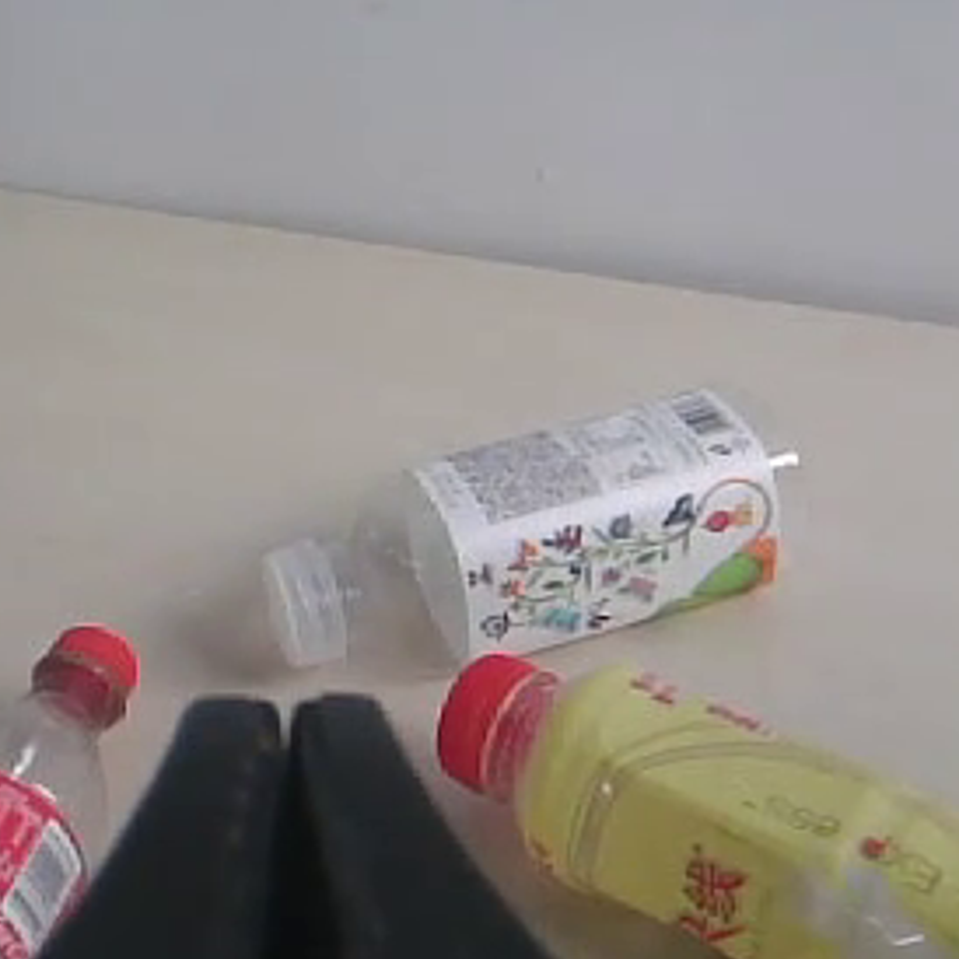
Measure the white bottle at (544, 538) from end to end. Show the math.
True span ≈ 17.2 cm
Edge pixels: (271, 611), (771, 478)
Apparent span = √((771 - 271)² + (611 - 478)²) = 517 px
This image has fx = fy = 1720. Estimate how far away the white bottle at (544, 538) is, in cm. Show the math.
Distance from the camera = focal length × true span / apparent span = 1720 × 17.2 / 517 = 57.2 cm
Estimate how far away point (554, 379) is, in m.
0.750
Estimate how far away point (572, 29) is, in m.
0.780
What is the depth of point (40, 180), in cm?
100.6
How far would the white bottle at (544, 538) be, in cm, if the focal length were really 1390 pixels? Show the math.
Distance from the camera = focal length × true span / apparent span = 1390 × 17.2 / 517 = 46.2 cm
